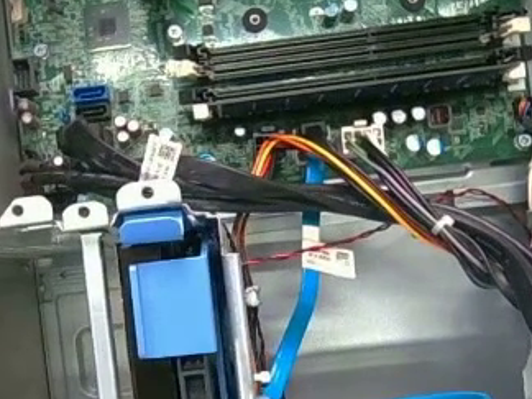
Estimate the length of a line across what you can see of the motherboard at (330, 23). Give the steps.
Actual span ≈ 23.9 cm
Opposite edges: (9, 23), (526, 23)
Span in pixels = 526 - 9 = 517 px
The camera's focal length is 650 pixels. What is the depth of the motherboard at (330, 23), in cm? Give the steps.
Distance from the camera = focal length × actual span / span in pixels = 650 × 23.9 / 517 = 30.0 cm
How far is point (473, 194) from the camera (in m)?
0.31
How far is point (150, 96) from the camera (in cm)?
31.2
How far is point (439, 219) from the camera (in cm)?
25.0
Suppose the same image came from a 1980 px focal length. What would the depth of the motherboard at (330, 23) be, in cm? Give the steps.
Distance from the camera = focal length × actual span / span in pixels = 1980 × 23.9 / 517 = 91.5 cm
